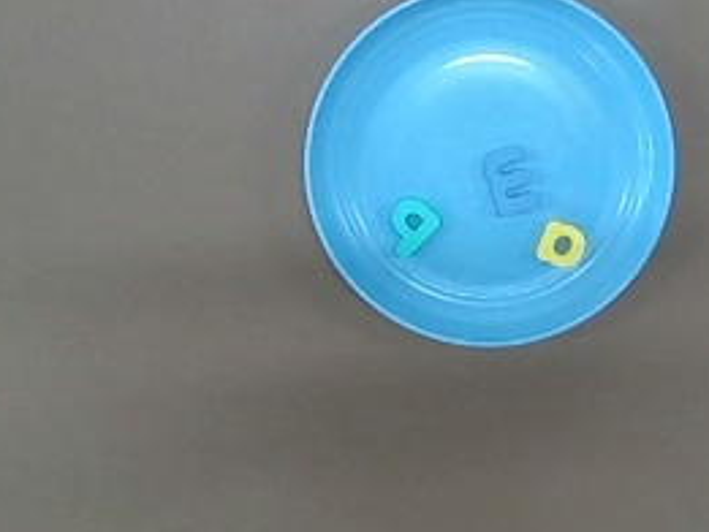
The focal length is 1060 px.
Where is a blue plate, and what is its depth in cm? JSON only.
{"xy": [487, 145], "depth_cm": 57.8}
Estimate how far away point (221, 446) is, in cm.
60.5
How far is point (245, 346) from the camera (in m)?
0.597
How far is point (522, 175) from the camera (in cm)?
58.1
